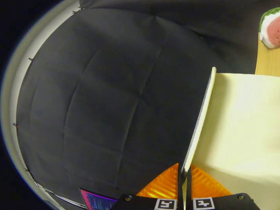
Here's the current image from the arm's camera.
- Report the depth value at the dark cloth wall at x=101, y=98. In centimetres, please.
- 65.3 cm
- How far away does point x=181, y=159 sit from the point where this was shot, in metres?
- 0.659 m
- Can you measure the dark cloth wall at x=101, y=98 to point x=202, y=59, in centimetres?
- 63.0 cm
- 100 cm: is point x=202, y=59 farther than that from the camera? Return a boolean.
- false
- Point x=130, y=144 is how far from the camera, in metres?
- 0.653 m
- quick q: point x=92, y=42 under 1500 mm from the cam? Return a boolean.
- true
